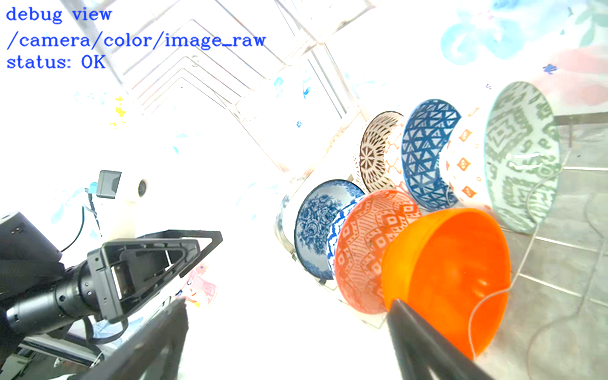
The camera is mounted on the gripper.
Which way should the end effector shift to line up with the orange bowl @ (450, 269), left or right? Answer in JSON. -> {"answer": "right"}
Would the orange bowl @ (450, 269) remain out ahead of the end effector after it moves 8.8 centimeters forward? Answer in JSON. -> {"answer": false}
